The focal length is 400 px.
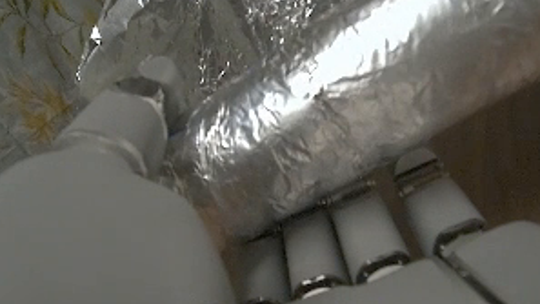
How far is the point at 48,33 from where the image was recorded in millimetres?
639

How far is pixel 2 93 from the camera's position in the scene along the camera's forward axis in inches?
21.08

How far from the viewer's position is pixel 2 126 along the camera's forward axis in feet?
1.699

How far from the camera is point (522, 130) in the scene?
0.208 metres

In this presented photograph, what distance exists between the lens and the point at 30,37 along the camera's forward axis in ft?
1.991

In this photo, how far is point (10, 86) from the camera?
1.803 ft

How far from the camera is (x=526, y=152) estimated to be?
19.4 cm

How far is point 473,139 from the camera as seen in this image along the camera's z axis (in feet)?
0.745
